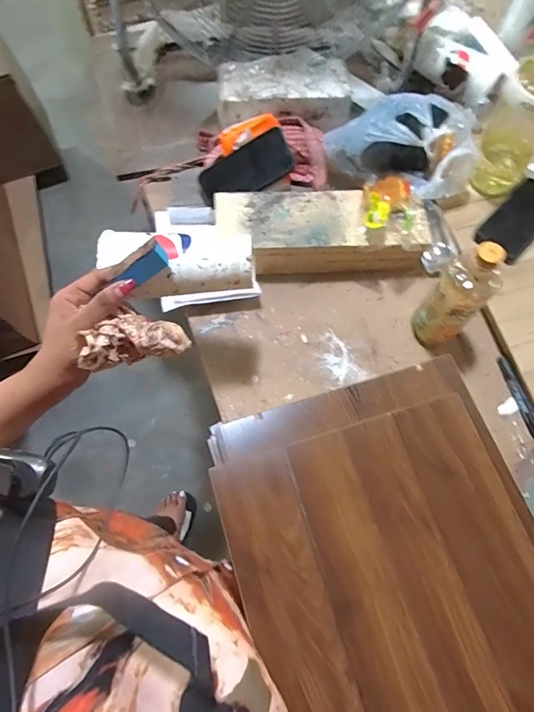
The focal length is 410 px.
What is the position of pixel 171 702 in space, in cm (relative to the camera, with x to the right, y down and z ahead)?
(-4.5, 16.5, 19.7)

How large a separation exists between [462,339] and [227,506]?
460mm

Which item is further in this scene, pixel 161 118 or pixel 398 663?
pixel 161 118

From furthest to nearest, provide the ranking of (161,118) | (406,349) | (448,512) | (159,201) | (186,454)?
(186,454) → (161,118) → (159,201) → (406,349) → (448,512)

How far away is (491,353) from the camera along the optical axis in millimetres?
661

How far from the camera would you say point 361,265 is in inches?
27.43

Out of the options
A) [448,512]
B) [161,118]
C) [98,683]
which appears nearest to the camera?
[98,683]

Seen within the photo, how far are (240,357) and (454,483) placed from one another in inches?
13.27

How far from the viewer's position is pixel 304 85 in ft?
2.325

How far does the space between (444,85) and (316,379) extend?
0.601m

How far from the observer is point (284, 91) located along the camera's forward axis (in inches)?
27.76

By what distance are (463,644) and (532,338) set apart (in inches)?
17.57

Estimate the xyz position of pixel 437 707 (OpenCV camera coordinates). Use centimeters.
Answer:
(16.6, 34.2, 40.2)

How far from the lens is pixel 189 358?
152.6 centimetres

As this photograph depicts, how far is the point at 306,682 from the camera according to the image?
15.83 inches

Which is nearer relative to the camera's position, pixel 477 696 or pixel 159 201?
pixel 477 696

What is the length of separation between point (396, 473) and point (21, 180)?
2.045m

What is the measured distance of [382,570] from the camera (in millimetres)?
442

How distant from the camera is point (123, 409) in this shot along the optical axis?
152.7 cm

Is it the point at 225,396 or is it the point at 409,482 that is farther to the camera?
the point at 225,396

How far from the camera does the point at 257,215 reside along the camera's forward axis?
65.7 centimetres

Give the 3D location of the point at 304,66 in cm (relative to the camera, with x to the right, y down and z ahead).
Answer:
(6.7, -51.9, 74.4)

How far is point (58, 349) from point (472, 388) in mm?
592
